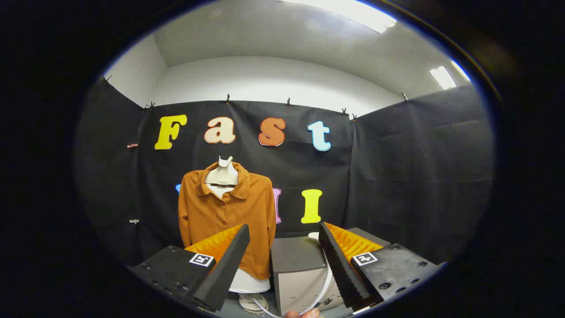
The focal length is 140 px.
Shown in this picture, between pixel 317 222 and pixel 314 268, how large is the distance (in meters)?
0.682

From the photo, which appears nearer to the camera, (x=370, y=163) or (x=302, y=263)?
(x=302, y=263)

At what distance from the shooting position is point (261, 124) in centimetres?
102.0

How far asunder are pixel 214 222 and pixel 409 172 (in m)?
1.181

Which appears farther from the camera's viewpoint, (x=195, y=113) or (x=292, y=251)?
(x=195, y=113)

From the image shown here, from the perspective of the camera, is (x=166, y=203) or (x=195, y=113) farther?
(x=195, y=113)

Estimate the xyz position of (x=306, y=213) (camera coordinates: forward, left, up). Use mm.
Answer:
(1034, -154, -427)

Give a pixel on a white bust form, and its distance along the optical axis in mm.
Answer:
(223, 174), 563 mm

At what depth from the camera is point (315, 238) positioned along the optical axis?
634 mm

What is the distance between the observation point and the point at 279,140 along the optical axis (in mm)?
1041

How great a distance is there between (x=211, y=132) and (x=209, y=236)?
0.785 metres

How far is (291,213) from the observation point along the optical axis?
1.012m

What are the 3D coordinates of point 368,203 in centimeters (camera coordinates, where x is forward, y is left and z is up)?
(99.4, -67.1, -36.1)

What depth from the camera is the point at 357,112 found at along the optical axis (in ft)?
4.318

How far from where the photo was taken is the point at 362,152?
3.692 feet

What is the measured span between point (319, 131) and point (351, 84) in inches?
42.29

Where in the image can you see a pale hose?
[320,294]

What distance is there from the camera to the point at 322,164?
110.7cm

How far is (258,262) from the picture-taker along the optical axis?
48.1 centimetres

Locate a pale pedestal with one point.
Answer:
(249, 283)
